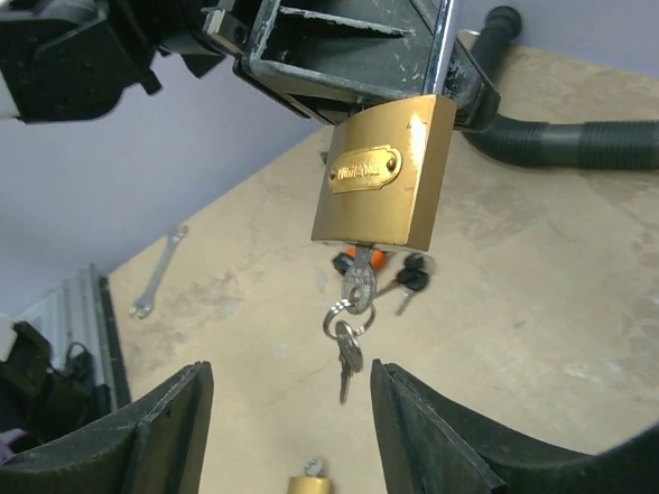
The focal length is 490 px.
What's the depth of the spot at <272, 344> in this frame?

Maybe 52.2 cm.

Judge whether the spot at <503, 45> lies more than 200 cm away from the camera.

no

How far off is the spot at <503, 318> from whoever took this picture?

Its depth is about 44.2 cm.

Quick one: depth of the spot at <239, 117>?

The camera is 74.4 cm from the spot at <239, 117>.

How far away does the spot at <170, 290> sit from the point where this was shot?

Approximately 65.5 cm.

How far apart are the spot at <152, 233> and the spot at <170, 290> in real space, point to point?

The distance is about 16.6 cm.

what is distance of the spot at <152, 233> to the camera

Close to 78.1 cm.

